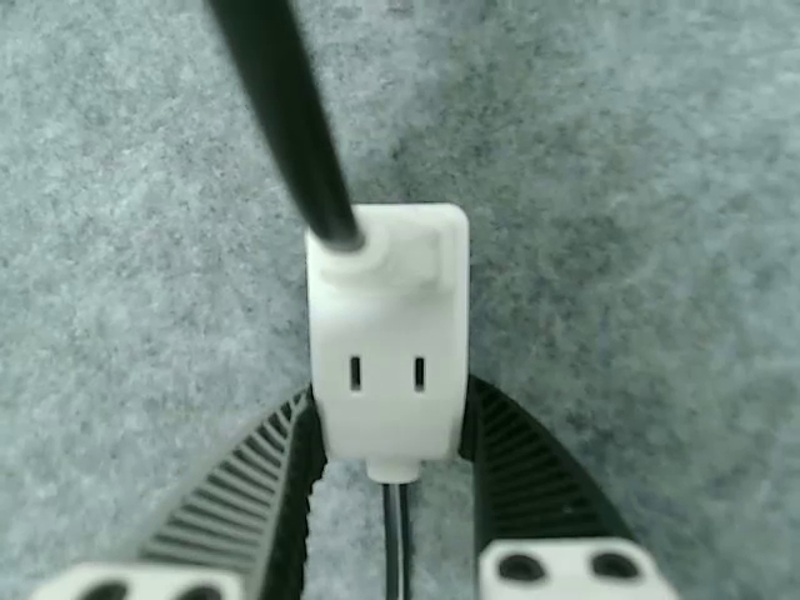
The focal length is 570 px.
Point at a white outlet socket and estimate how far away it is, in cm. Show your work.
Pixel: (389, 363)
Edges: (310, 344), (468, 344)
Size in the image = 468 - 310 = 158 px
Real size ~ 2.9 cm
Distance from the camera = focal length * real size / size in the image = 570 * 2.9 / 158 = 10.5 cm
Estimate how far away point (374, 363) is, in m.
0.105
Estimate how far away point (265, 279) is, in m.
0.140
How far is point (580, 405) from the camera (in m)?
0.129
